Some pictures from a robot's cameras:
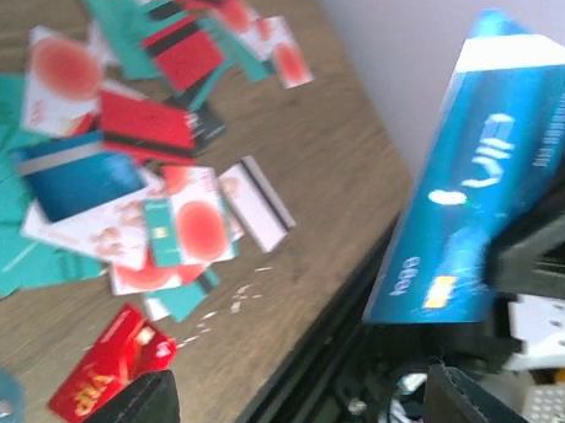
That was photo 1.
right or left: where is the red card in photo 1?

left

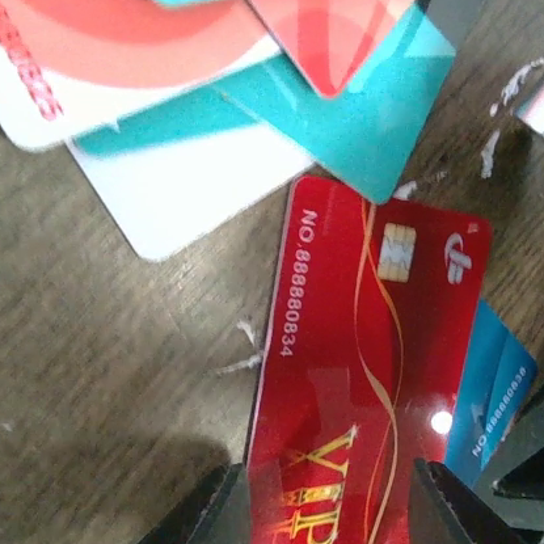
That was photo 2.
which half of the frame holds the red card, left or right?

right

